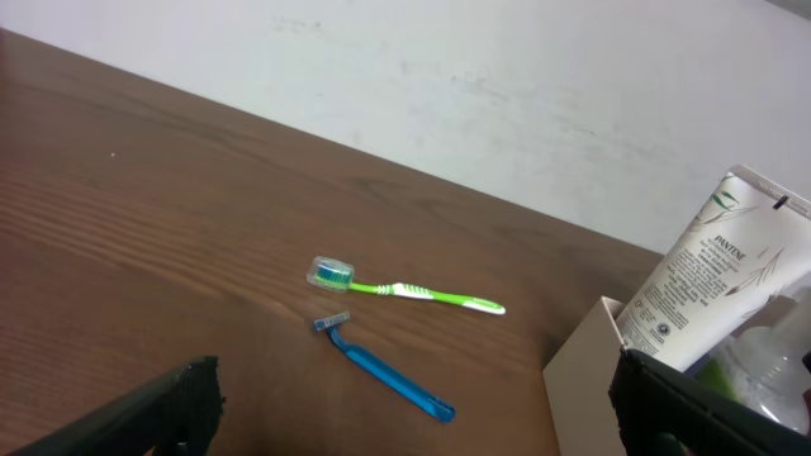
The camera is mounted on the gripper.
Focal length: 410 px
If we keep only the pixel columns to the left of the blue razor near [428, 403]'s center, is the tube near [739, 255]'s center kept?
no
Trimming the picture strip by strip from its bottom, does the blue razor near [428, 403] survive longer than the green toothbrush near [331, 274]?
no
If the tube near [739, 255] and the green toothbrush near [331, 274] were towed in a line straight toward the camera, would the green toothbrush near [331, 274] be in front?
no
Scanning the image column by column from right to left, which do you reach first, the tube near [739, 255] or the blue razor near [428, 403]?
the tube
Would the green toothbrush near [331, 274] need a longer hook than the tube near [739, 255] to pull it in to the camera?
yes
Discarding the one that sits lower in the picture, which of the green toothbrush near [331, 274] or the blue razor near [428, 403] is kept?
the green toothbrush
